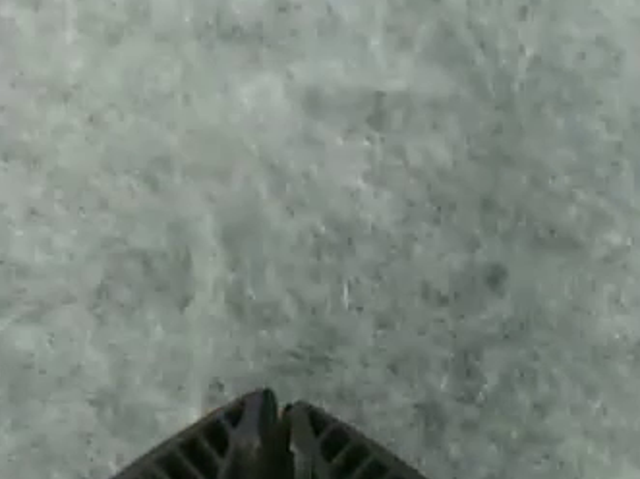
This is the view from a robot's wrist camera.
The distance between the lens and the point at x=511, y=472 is 16 cm.
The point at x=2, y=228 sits 15 cm from the camera.
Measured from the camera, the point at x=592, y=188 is 18 cm away.
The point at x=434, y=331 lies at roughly 16 cm from the camera.
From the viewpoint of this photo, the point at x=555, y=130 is 18 cm away.
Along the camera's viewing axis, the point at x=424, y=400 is 16 cm out.
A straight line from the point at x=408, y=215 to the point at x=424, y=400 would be 4 cm long.
